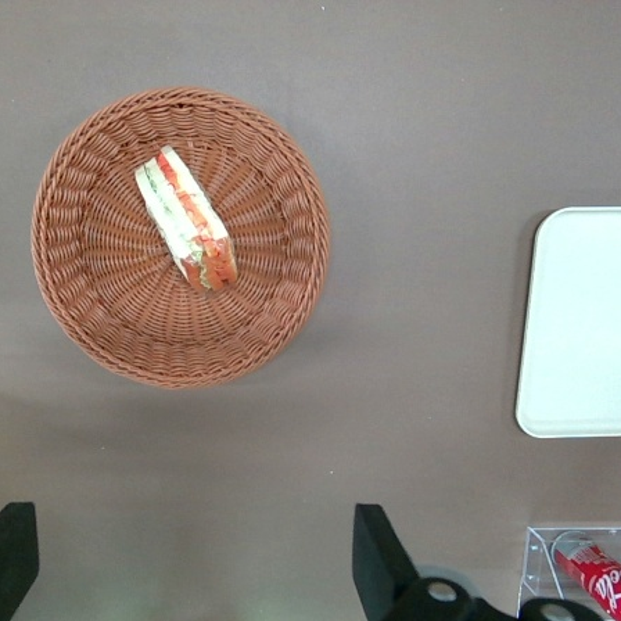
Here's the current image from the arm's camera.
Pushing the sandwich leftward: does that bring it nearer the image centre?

no

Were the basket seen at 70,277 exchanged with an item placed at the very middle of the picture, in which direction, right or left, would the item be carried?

left

